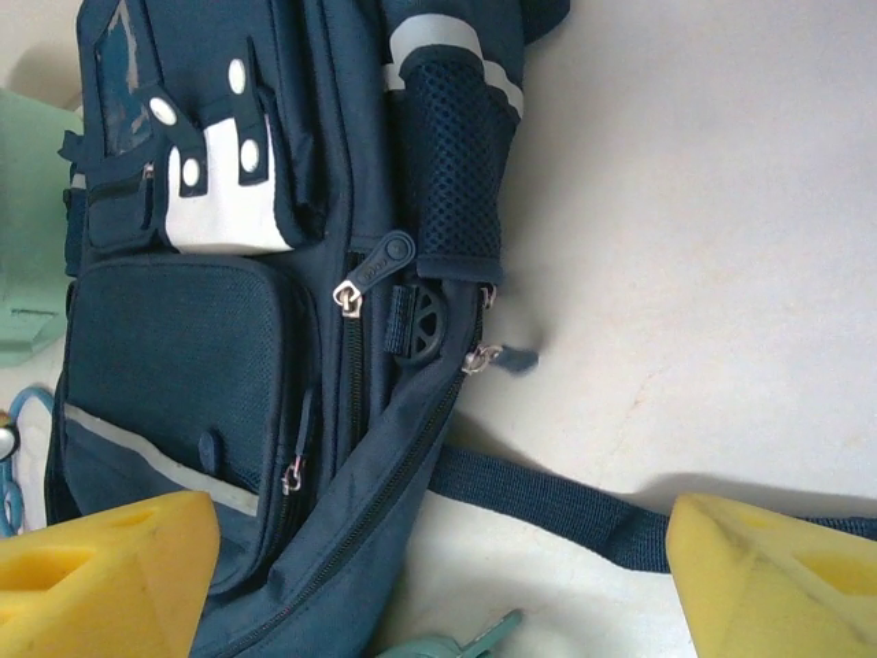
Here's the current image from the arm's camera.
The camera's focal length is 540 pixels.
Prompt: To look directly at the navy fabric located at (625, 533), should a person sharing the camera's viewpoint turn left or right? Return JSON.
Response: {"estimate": "right"}

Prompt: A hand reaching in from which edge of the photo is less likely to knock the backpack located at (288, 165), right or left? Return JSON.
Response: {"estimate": "right"}

